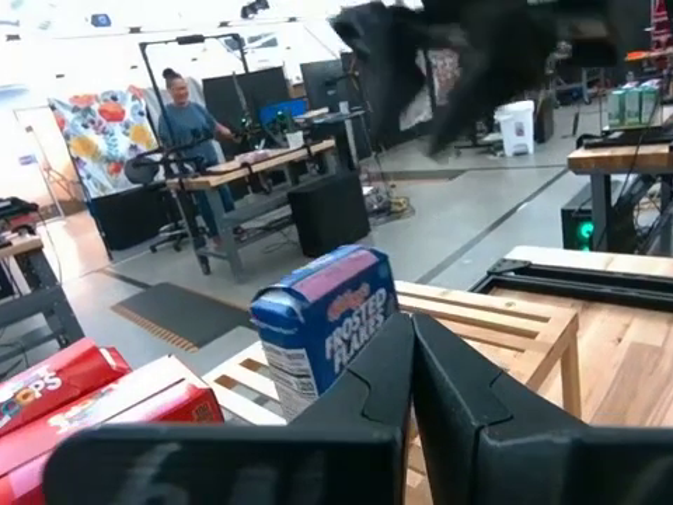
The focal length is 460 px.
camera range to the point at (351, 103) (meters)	4.83
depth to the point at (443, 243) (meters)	3.47
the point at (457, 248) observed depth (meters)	3.32
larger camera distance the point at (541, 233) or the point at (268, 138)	point at (268, 138)
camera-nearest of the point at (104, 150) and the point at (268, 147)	point at (268, 147)
